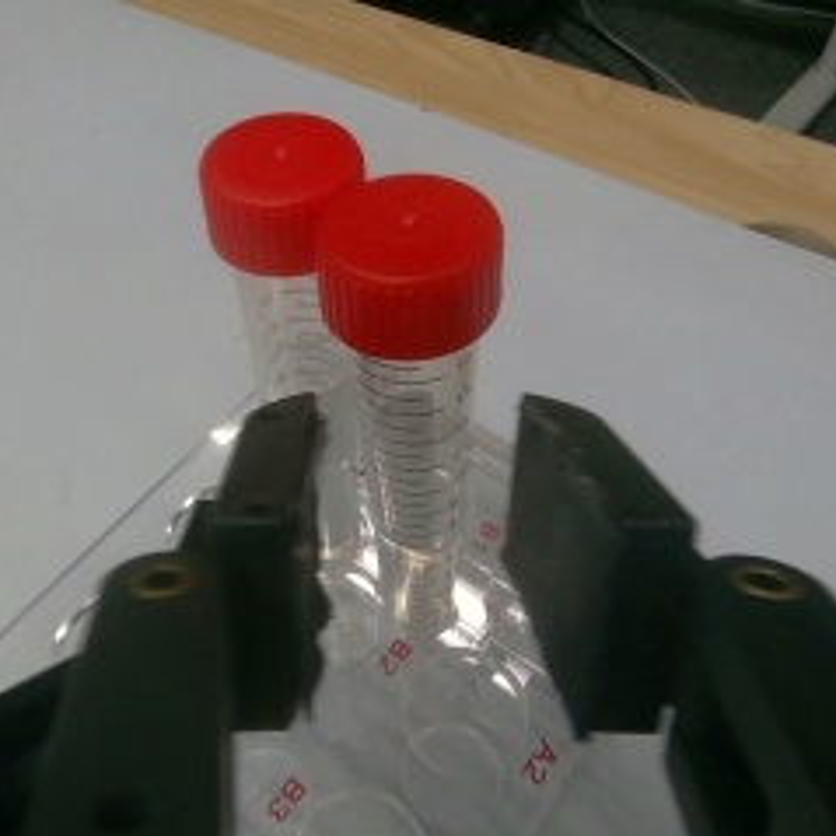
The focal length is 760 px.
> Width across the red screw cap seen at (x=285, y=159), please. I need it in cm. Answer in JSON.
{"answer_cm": 1.6}
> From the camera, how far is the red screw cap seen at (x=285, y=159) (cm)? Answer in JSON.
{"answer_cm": 9.2}
